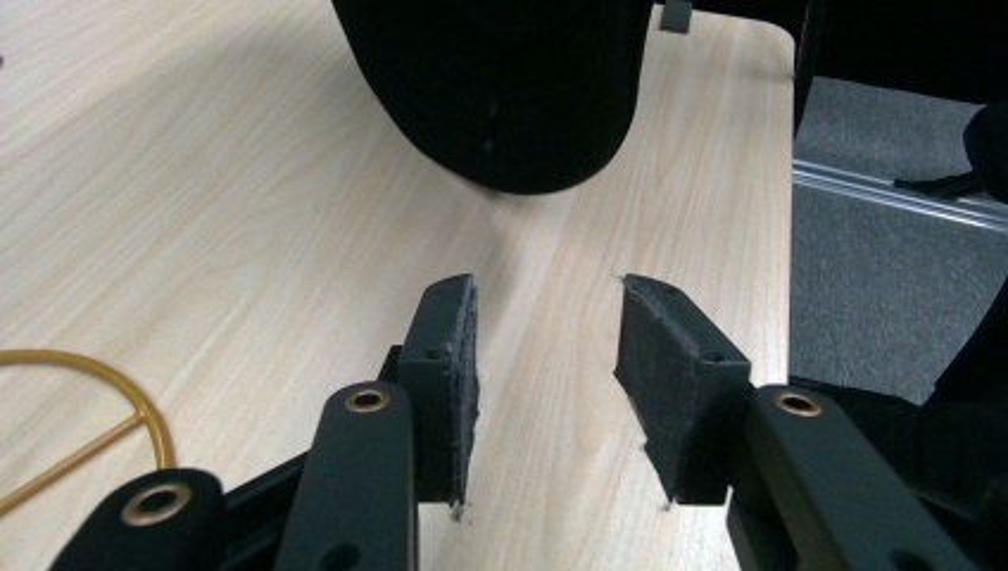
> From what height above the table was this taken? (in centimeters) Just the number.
18.7
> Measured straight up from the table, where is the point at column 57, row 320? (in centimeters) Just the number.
0.0
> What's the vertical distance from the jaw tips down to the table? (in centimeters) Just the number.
9.1
